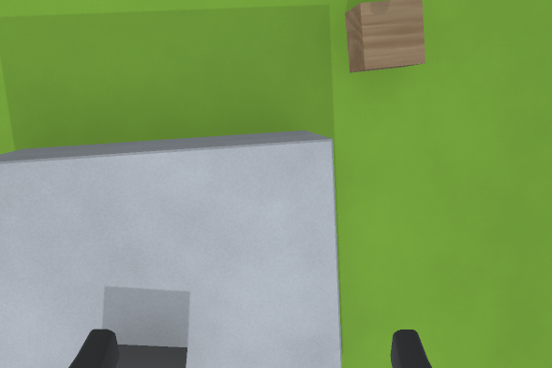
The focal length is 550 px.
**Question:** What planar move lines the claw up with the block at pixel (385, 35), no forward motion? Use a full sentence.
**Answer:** Getting the TCP in line with the block at pixel (385, 35) takes 0.051 m to the right and 0.050 m up.

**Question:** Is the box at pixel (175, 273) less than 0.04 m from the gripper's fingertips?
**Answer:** No

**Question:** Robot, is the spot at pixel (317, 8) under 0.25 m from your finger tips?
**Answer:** Yes

